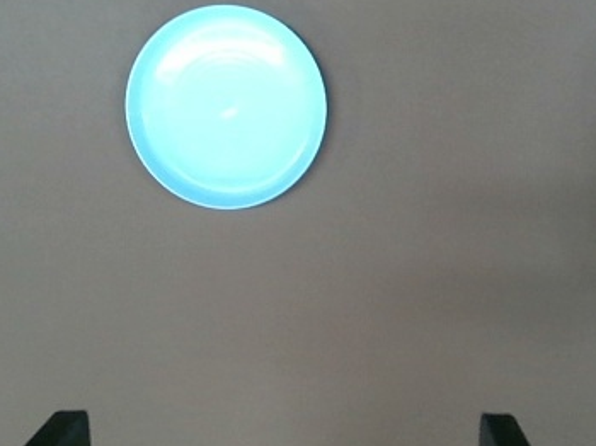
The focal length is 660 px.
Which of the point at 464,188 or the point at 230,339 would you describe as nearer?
the point at 464,188

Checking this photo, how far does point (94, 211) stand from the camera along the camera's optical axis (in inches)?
25.68

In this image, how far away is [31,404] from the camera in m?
0.695

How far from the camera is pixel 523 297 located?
0.632 meters

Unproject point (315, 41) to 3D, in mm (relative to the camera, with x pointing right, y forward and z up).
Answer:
(17, 605, 168)

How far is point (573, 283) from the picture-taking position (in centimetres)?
62.5

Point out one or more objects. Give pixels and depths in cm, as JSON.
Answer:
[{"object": "light blue plate", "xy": [227, 108], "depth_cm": 61.7}]

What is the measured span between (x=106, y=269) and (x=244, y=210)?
0.151 metres

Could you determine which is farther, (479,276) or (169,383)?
(169,383)

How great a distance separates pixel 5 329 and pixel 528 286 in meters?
0.523

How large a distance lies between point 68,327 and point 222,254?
6.92 inches

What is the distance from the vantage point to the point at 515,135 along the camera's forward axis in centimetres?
60.5

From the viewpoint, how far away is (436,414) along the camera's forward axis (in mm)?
660

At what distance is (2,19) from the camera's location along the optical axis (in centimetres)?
62.6

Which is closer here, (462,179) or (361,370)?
(462,179)

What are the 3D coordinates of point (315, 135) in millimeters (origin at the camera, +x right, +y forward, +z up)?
(17, 604, 81)

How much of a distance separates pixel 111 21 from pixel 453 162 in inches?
13.65

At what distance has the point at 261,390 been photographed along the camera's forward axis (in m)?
0.671
